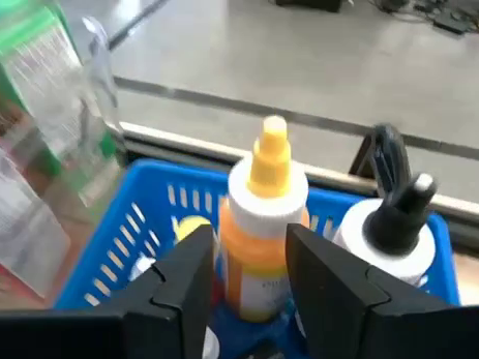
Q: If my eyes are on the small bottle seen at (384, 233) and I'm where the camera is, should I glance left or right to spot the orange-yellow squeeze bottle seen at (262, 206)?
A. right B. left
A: B
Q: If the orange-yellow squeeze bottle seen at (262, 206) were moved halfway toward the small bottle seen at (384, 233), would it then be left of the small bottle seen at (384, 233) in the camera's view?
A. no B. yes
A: B
